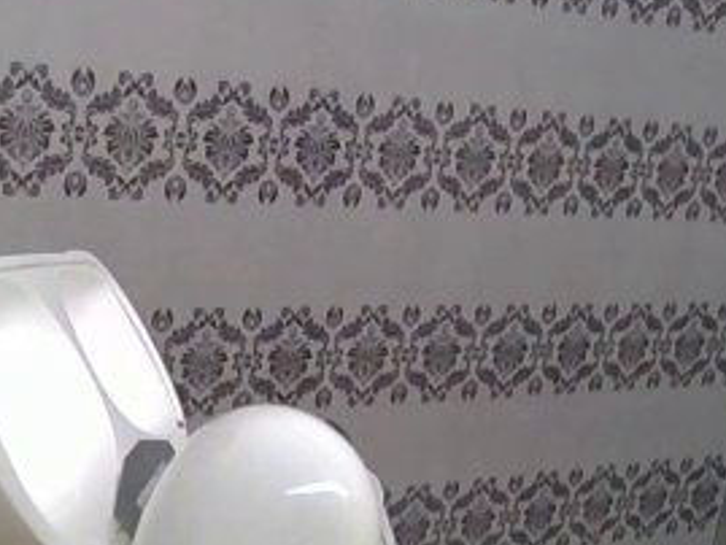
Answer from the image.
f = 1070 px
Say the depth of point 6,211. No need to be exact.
56 centimeters
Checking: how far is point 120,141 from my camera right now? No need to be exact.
58 centimeters
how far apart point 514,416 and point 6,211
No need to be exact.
41 centimeters
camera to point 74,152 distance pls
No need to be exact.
57 centimeters
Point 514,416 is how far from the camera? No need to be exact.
79 centimeters
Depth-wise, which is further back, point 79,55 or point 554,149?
Point 554,149
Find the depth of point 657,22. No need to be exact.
76 centimeters
